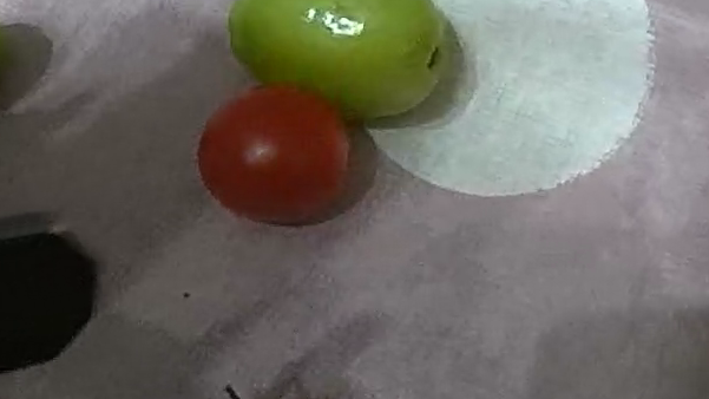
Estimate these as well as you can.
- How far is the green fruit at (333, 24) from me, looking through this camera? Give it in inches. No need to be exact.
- The depth is 6 inches.
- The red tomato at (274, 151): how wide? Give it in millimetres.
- I'd put it at 30 millimetres.
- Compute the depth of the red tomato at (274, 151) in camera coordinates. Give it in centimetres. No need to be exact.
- I'd estimate 14 centimetres.
